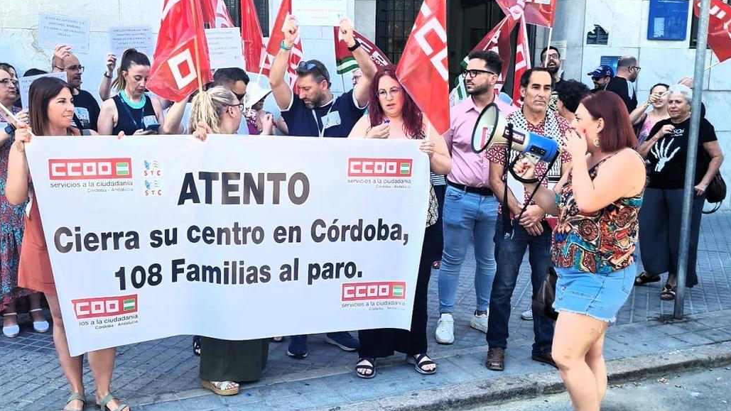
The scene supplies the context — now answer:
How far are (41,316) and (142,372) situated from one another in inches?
51.6

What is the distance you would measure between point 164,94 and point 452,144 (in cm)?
209

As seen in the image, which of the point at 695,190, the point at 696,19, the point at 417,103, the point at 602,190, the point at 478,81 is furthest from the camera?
the point at 696,19

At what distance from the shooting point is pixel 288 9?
630 cm

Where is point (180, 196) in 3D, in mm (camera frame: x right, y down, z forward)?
(-1016, -47, 3943)

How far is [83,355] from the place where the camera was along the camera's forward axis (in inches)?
172

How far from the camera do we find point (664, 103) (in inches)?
269

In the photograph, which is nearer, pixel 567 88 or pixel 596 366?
pixel 596 366

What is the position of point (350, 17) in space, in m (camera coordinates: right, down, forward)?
(-0.18, -2.21, 8.43)

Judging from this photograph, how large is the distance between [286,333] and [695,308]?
12.9 feet

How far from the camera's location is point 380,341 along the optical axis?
4.70 meters

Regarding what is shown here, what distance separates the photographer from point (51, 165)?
3667mm

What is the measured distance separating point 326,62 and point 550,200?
197 inches

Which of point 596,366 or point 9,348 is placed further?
point 9,348

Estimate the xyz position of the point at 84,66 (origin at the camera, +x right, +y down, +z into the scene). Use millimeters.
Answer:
(-2984, -1481, 7579)

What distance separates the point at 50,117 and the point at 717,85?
9557 mm

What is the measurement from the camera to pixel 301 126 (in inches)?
205

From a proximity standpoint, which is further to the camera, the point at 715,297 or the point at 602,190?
the point at 715,297

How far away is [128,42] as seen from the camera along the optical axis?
20.3 feet

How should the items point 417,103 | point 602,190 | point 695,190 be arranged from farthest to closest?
point 695,190 → point 417,103 → point 602,190

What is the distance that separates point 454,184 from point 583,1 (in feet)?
18.3

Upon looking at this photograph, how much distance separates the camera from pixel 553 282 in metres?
3.97

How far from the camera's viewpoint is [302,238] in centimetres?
419
